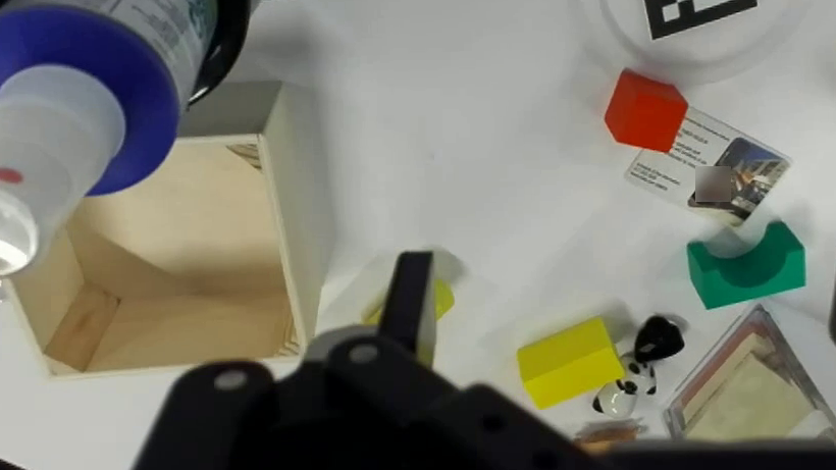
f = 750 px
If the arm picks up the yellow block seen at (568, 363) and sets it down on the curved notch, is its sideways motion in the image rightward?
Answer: yes
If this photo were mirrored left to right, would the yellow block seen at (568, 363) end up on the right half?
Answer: no
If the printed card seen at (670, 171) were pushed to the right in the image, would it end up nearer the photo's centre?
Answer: no
